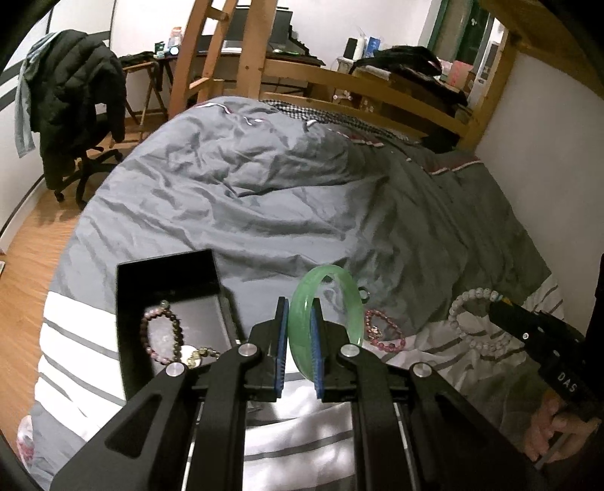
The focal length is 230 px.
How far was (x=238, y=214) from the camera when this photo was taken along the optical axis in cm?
34.0

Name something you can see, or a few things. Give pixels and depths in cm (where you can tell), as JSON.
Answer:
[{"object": "green bangle", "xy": [326, 298]}, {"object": "black box", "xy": [167, 295], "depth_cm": 25.9}, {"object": "bed", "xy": [264, 196], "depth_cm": 39.4}, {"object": "gold-bead strand", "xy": [204, 354]}, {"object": "pink-and-brown bead bracelet", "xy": [162, 332]}, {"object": "white bead bracelet", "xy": [472, 321]}]

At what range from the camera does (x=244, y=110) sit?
0.493 m

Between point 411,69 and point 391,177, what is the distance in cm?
95.7

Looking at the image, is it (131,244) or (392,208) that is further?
(392,208)

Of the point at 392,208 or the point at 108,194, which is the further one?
the point at 392,208

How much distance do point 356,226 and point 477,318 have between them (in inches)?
11.07

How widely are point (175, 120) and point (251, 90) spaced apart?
1.602ft

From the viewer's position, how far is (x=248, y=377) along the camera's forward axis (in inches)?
2.72

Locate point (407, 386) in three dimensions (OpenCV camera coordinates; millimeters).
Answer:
(36, 45, 63)

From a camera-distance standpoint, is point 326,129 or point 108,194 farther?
point 326,129

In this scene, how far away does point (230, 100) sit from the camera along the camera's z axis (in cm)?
48.5

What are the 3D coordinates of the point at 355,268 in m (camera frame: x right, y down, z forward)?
(0.080, 0.025, 0.325)

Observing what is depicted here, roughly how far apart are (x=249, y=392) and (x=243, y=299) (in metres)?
0.228

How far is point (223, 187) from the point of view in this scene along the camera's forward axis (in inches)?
15.08

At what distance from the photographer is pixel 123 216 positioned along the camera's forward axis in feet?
0.956

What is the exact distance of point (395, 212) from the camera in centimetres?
45.3

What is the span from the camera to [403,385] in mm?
63
